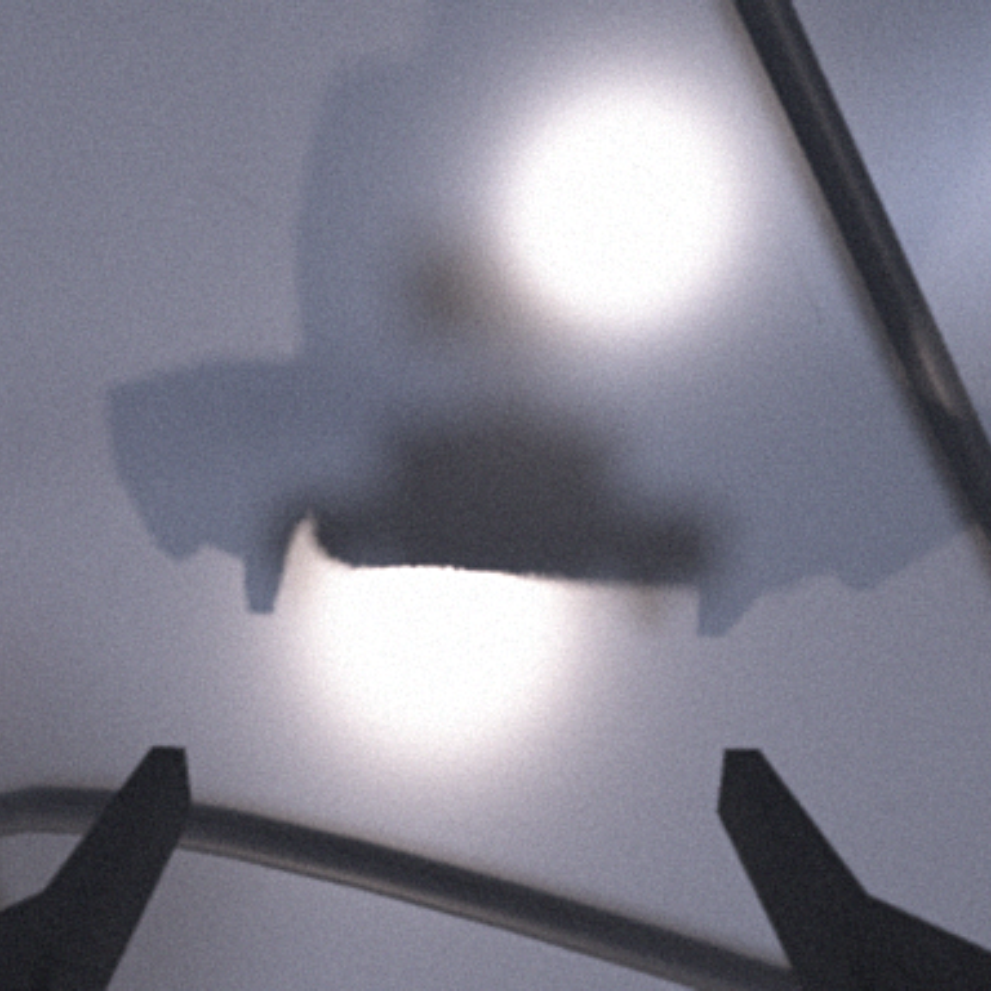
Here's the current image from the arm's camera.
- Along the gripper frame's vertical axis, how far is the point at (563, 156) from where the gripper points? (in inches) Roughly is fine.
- Up by 3 inches.
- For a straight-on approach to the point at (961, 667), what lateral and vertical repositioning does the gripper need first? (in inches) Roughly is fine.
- Right by 4 inches, up by 0 inches.
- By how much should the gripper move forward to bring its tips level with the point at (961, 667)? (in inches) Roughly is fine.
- 1 inch.
